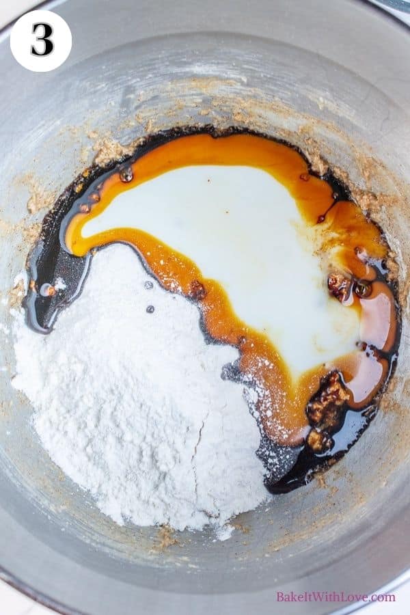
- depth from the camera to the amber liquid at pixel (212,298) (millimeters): 327
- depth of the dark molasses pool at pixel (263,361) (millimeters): 325
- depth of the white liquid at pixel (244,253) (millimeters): 330
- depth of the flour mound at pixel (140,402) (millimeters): 305
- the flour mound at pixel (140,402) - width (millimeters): 114
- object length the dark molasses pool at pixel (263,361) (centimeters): 16.6
